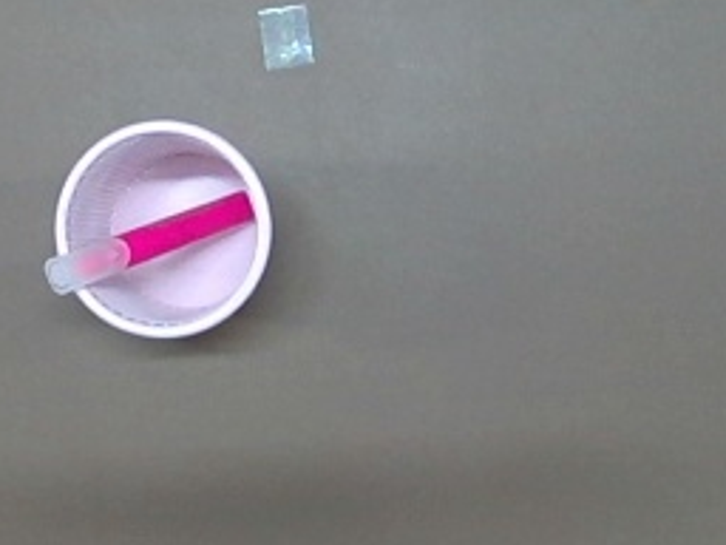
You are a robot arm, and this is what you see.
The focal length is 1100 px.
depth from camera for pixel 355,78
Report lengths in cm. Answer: The estimated depth of pixel 355,78 from the camera is 54.4 centimeters.
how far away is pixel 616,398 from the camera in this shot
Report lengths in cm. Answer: The estimated depth of pixel 616,398 from the camera is 55.8 centimeters.
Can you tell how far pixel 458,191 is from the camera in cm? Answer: The depth of pixel 458,191 is 54.9 centimeters.
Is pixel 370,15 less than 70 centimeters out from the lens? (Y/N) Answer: Y.
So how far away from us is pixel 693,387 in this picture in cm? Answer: The estimated depth of pixel 693,387 from the camera is 55.9 centimeters.
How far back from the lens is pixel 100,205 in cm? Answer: Along the camera's viewing axis, pixel 100,205 is 49.2 centimeters out.
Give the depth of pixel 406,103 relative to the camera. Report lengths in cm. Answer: The range from the camera to pixel 406,103 is 54.6 centimeters.
